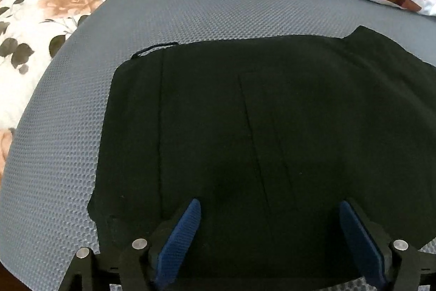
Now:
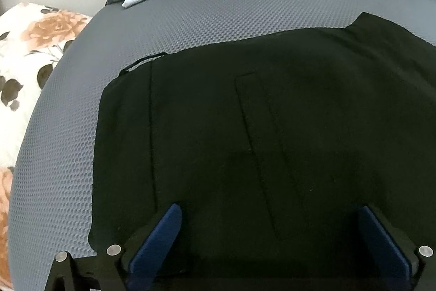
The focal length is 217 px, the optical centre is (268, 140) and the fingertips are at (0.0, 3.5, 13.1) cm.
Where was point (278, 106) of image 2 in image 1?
[277, 101]
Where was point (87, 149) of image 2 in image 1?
[94, 119]
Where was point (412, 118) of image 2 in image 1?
[396, 127]
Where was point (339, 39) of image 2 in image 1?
[335, 48]
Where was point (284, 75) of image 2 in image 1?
[285, 75]
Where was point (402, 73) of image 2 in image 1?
[390, 83]
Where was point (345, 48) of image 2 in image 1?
[340, 57]
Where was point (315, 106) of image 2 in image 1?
[309, 105]
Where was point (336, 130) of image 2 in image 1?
[325, 127]
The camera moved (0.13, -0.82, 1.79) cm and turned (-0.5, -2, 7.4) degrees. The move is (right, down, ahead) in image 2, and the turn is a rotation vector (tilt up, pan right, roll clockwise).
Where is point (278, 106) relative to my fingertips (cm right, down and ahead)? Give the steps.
Match in image 1: (277, 101)
Lens distortion: small
Corrected for the turn = (277, 101) rotated by (0.5, 2, -7.4) degrees = (279, 98)
Parallax in y = 98 - 106 = -8 px, too small to triangulate
Estimated depth ≈ 14.6 cm
Right of the camera = (x - centre x) × depth / focal length = (278 - 268) × 14.6 / 217 = 0.7 cm
Down from the camera = (y - centre y) × depth / focal length = (106 - 140) × 14.6 / 217 = -2.3 cm
Offset = (right, down, depth) - fingertips = (0.7, -2.3, 14.6) - (0.0, 3.5, 13.1) = (0.7, -5.8, 1.5) cm
Between the fingers? no
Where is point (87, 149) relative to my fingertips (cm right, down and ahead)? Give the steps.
Match in image 1: (94, 119)
Lens distortion: too large to triangulate
Estimated depth ≈ 14.4 cm
Right of the camera ≈ -16.3 cm
Down from the camera ≈ 0.8 cm
Offset = (right, down, depth) - fingertips = (-16.3, 0.8, 14.4) - (0.0, 3.5, 13.1) = (-16.3, -2.7, 1.3) cm
Between the fingers? no
